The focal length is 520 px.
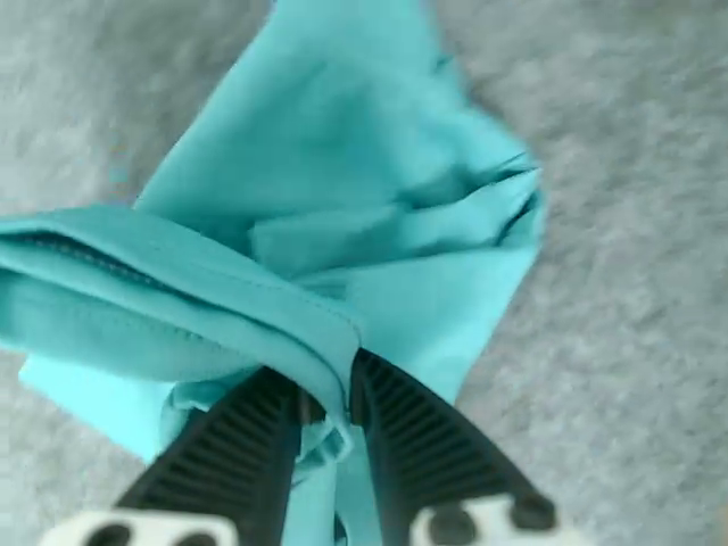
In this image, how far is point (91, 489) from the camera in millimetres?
217

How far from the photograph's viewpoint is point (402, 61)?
132 millimetres

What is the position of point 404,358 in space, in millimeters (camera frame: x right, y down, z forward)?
(15, 26, 149)

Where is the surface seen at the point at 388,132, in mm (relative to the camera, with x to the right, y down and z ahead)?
(10, -37, 139)

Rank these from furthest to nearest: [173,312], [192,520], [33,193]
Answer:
[33,193] → [173,312] → [192,520]

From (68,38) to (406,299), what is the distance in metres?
0.113

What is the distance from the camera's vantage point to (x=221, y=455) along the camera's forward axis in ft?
0.299

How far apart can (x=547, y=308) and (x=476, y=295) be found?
3.4cm

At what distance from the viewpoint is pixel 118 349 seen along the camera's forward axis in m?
0.115

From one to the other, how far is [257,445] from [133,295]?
42 mm

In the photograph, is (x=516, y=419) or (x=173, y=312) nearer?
(x=173, y=312)

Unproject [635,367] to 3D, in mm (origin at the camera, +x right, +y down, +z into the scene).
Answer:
(95, 33, 174)

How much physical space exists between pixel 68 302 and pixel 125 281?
0.014 metres

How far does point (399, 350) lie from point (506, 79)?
3.11 inches

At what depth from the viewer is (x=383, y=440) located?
9.8 centimetres

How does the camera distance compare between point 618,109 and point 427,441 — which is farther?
point 618,109

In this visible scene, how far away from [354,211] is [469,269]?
1.42 inches

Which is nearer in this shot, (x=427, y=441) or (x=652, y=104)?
(x=427, y=441)

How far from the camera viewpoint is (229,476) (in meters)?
0.088

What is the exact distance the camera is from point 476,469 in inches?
3.39

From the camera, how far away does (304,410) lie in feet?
0.376

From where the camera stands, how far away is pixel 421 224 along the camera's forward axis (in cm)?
14.4

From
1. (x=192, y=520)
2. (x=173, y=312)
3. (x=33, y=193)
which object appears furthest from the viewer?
(x=33, y=193)
